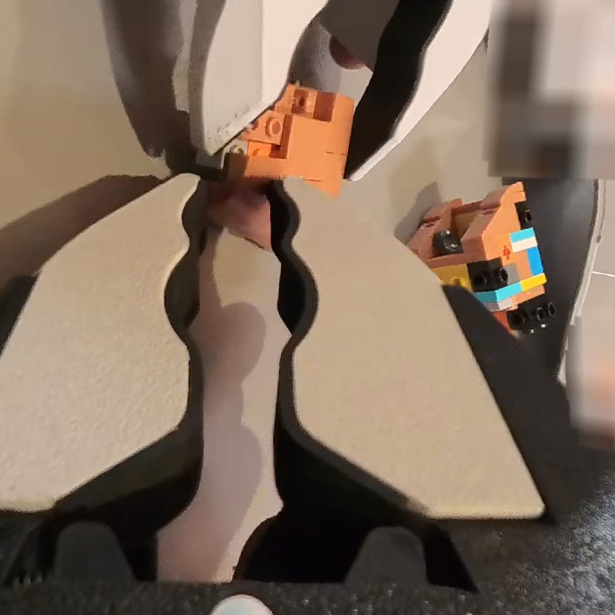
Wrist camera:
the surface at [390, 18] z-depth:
16.5 cm.
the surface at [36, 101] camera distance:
13.0 cm.
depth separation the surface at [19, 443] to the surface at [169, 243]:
3.1 cm.
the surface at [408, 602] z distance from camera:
5.8 cm.
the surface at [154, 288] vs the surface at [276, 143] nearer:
The surface at [154, 288].
